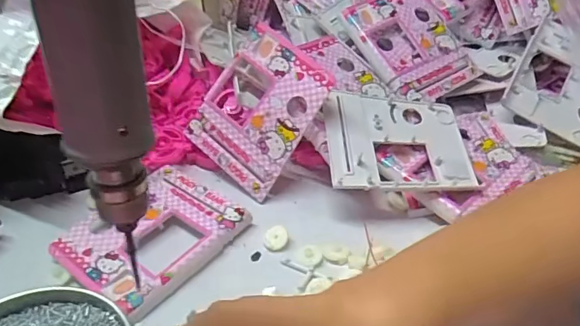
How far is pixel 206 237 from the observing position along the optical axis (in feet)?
1.315

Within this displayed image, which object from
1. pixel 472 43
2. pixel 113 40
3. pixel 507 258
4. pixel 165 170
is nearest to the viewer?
pixel 113 40

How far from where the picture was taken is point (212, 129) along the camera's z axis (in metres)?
0.481

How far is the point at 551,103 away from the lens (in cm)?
51.7

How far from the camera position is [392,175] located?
45.3cm

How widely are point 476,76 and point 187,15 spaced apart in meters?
0.359

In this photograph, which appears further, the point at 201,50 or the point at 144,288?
the point at 201,50

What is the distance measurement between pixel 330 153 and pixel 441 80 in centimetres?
18.2

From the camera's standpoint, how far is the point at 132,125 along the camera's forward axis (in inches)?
6.92

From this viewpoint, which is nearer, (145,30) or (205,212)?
(205,212)

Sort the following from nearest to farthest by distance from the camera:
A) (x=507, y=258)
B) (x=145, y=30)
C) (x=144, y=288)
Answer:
(x=507, y=258) < (x=144, y=288) < (x=145, y=30)

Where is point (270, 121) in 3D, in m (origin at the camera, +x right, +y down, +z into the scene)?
(-0.019, -0.041, 0.456)

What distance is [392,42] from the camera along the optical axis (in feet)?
1.782

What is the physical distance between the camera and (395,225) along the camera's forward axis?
43.7 centimetres

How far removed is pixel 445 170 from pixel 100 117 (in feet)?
1.155

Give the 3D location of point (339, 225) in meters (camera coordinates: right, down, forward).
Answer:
(0.047, 0.060, 0.443)

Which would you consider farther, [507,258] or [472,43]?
[472,43]

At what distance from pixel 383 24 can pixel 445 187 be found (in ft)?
0.715

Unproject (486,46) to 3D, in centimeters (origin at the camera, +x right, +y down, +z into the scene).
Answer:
(25.0, -14.8, 59.0)

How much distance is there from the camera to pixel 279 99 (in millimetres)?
452

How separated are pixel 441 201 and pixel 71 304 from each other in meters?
0.322

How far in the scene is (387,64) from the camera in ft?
1.688

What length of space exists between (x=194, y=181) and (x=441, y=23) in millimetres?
343
